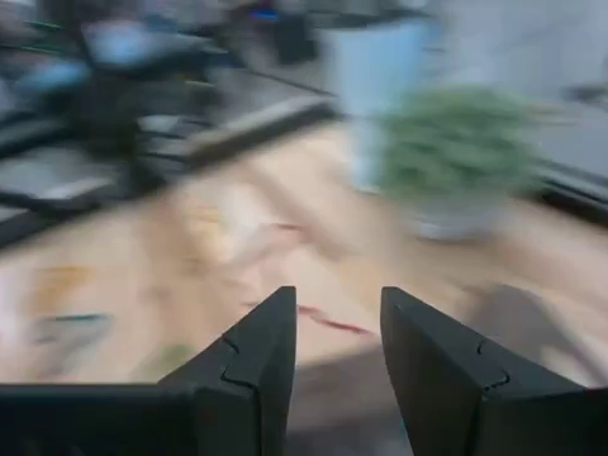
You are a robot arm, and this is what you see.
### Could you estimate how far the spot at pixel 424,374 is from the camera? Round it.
8 cm

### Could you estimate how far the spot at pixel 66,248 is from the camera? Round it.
58 cm

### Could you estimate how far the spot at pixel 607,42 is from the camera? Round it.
312 cm

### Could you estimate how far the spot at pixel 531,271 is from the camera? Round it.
35 cm

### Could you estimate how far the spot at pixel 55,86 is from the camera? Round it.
105 cm

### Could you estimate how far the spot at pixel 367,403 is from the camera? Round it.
29 cm

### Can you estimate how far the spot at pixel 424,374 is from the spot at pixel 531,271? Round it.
33 cm

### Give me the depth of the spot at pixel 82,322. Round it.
43 cm

